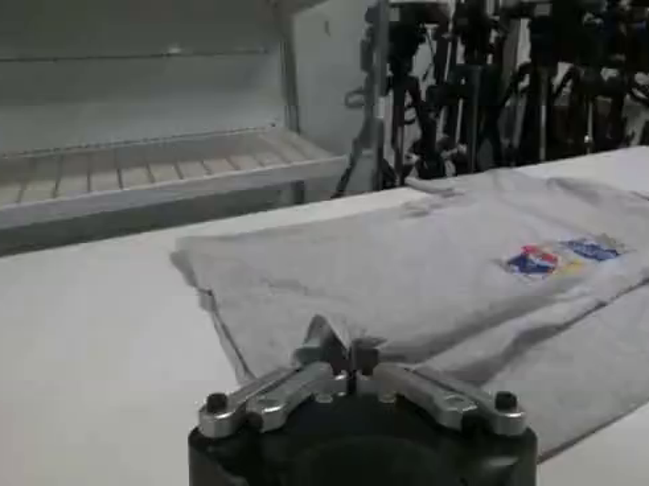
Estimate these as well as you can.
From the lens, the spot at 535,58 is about 135.9 cm away.
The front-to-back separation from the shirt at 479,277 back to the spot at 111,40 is 62.9 cm.
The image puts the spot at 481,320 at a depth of 34.2 cm.
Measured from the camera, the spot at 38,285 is 39.8 cm away.
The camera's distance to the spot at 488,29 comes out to 121.8 cm.
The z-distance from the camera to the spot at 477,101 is 130.2 cm.
